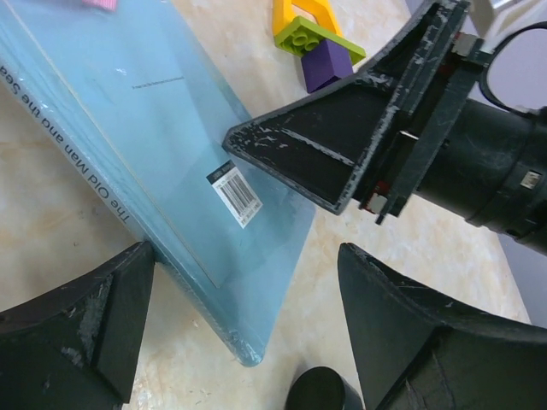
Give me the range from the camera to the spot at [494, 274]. Around 21 in.
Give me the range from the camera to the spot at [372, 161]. Around 7 in.
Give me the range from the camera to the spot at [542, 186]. Around 7 in.
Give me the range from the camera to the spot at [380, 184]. Around 7 in.
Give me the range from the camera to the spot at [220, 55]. Around 11 in.
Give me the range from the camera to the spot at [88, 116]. Around 6 in.
